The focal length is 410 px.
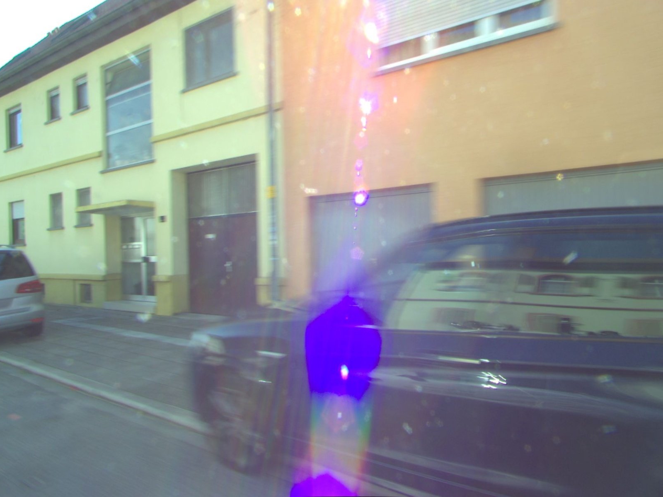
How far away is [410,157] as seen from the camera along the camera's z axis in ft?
20.6

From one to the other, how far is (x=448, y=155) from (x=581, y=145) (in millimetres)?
1700

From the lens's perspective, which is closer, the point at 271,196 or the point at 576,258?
the point at 576,258

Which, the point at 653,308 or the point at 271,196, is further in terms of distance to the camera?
the point at 271,196

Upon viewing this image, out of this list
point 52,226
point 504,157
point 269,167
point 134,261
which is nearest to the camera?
point 504,157

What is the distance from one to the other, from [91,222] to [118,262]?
1.40m

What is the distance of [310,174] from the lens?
728cm

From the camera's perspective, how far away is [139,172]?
1007 centimetres

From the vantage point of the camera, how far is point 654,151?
4602 mm

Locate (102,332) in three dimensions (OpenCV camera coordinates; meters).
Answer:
(-4.31, 1.52, 7.82)

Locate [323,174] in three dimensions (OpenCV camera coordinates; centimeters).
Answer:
(-14, -124, 715)

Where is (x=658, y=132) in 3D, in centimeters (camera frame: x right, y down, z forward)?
(380, -130, 459)

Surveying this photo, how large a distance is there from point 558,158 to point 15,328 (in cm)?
883

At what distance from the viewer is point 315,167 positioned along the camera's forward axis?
726 cm

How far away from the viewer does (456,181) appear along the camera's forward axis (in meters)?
5.87

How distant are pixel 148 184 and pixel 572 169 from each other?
29.0 feet

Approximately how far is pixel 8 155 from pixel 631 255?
17551 mm

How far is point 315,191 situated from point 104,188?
22.3ft

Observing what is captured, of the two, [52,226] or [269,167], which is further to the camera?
[52,226]

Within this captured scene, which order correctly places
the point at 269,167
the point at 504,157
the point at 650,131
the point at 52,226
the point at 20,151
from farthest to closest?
the point at 20,151, the point at 52,226, the point at 269,167, the point at 504,157, the point at 650,131

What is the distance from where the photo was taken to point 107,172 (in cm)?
1080

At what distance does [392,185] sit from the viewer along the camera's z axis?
6.40 meters

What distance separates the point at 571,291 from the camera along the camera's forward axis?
5.90ft
